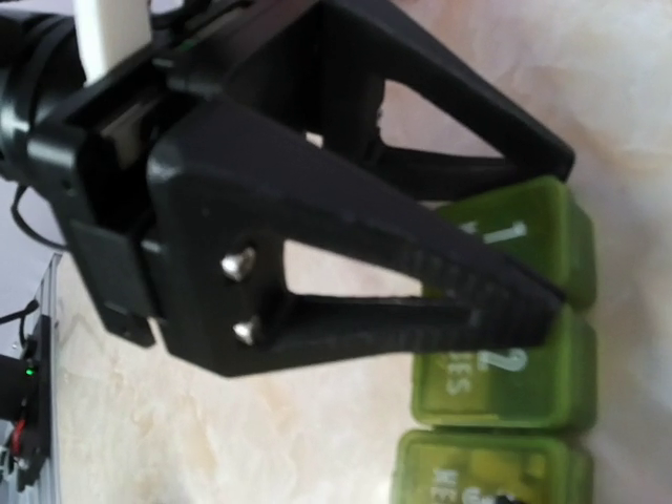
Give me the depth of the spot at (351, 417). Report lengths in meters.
0.174 metres

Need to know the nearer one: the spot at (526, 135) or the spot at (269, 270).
the spot at (269, 270)

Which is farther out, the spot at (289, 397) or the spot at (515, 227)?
the spot at (289, 397)

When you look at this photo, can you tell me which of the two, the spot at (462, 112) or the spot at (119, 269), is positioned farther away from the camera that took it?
the spot at (462, 112)

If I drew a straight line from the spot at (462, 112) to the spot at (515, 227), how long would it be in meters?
0.035 metres

